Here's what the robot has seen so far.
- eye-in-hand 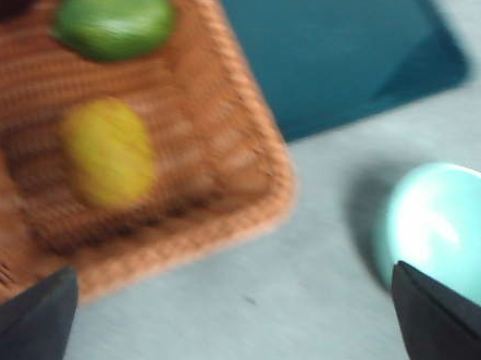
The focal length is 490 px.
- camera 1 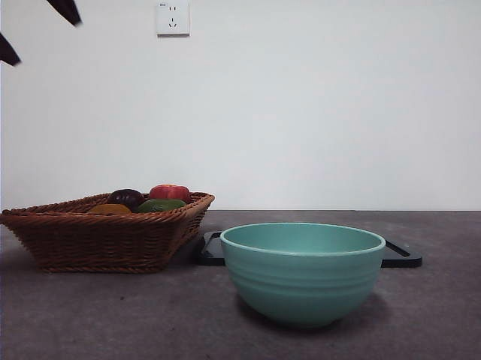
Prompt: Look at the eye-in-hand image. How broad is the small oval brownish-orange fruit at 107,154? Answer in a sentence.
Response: The breadth of the small oval brownish-orange fruit at 107,154 is about 50 millimeters.

